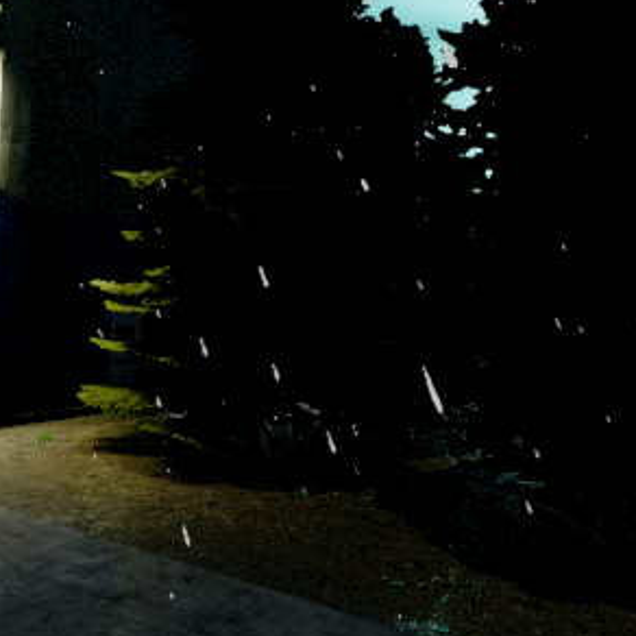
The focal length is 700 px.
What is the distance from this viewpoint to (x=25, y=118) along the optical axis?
14.8 meters

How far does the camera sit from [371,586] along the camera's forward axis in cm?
793

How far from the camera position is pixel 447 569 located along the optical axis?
28.7 ft

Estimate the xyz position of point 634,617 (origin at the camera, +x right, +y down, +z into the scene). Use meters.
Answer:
(2.99, 2.91, 8.00)

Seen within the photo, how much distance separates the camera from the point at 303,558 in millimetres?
8549

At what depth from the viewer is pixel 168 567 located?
24.2ft

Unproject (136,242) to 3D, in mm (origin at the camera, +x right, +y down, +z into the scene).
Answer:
(-3387, -1405, 12389)

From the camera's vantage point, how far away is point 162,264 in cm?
1422

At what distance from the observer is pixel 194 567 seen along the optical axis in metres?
7.46

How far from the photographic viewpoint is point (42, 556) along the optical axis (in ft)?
23.7

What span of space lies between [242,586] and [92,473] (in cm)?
529

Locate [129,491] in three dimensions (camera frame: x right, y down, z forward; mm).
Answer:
(-2960, 2654, 10621)

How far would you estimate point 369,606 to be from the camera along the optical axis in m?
7.41
